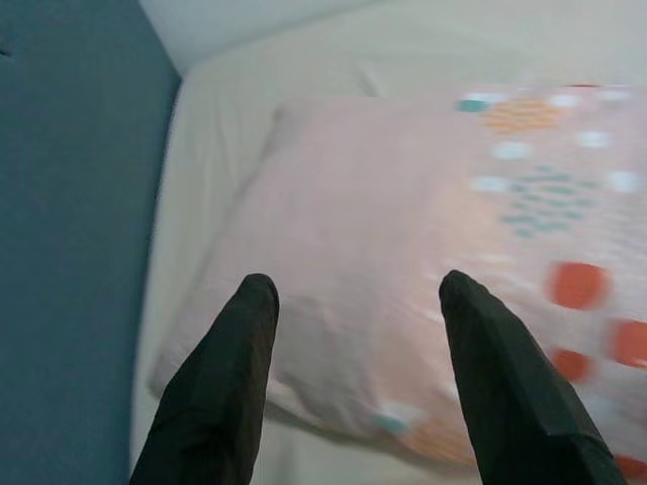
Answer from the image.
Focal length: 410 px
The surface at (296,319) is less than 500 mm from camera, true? Yes
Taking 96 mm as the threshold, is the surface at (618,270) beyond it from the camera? Yes
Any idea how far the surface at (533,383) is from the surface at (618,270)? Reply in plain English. Taking depth into account, the surface at (533,383) and the surface at (618,270) are 212 mm apart.
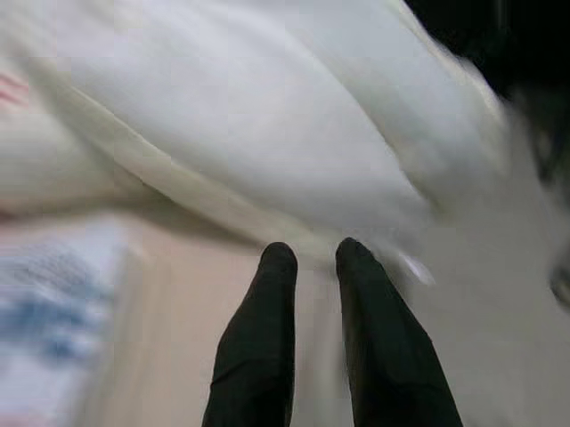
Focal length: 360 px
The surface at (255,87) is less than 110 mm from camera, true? No
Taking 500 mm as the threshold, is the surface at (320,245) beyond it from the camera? No
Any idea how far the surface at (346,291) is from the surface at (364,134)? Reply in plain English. Taking depth into account, the surface at (346,291) and the surface at (364,134) are 158 mm apart.
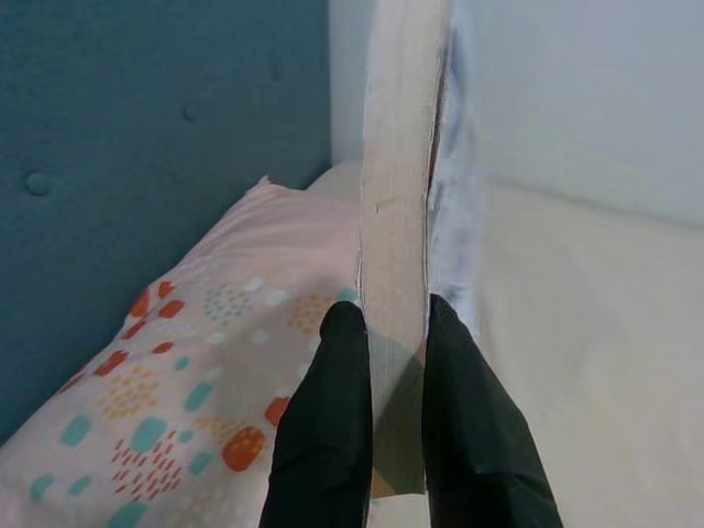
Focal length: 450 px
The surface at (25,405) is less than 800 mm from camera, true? Yes
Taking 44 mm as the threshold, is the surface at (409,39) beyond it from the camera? Yes
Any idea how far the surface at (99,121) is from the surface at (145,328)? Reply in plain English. Taking depth into account, the surface at (99,121) and the surface at (145,328) are 218 mm apart.
